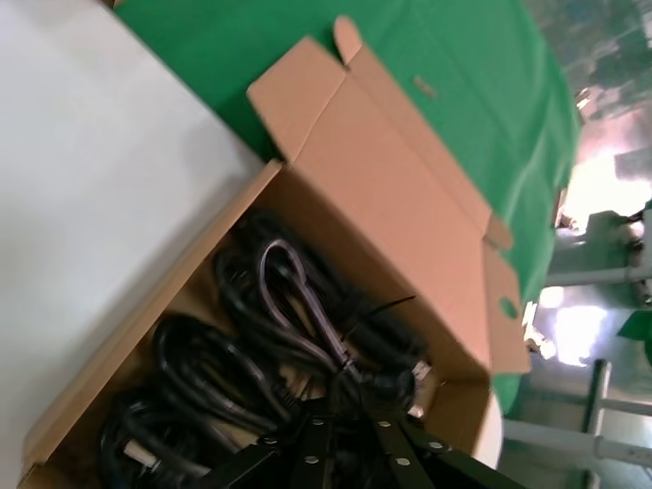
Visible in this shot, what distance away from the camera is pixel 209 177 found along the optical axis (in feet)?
0.88

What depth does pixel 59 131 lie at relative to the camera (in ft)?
0.71

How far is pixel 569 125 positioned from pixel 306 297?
2.088 feet

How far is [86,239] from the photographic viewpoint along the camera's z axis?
21.7 cm

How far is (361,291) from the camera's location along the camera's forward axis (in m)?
0.29

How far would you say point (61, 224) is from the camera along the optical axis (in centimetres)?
21.1

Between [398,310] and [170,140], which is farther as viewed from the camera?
[398,310]

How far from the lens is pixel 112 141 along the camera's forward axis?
0.23m

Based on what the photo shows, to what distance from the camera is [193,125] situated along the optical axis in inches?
10.48

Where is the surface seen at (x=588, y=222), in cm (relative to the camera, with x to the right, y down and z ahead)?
(171.0, -16.0, 260.0)

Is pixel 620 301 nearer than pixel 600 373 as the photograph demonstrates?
No

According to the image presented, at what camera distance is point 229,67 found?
29.4 cm

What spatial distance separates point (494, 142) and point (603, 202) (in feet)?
9.71

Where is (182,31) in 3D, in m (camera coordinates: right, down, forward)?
(-0.101, -0.150, 0.275)

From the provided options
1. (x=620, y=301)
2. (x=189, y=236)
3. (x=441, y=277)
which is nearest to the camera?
(x=189, y=236)

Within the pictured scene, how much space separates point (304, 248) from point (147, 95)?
139mm

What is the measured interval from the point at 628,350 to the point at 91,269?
317.1 centimetres
